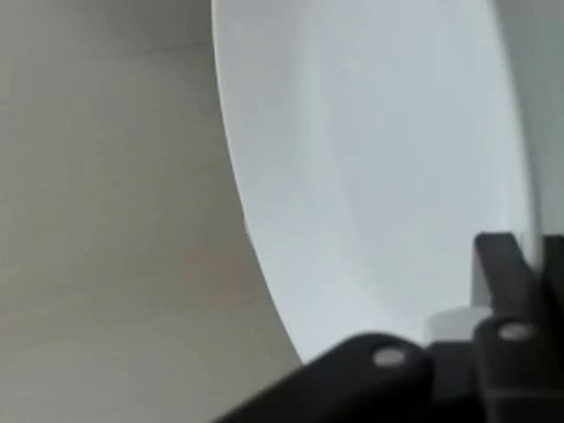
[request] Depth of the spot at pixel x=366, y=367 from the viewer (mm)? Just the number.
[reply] 117
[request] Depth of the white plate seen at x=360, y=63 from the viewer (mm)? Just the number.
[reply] 231
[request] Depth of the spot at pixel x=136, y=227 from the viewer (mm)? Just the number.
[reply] 1046
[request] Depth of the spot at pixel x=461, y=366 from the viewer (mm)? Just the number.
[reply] 126
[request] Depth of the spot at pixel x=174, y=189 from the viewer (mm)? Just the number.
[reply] 1034
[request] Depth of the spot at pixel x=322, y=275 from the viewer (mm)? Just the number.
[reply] 272
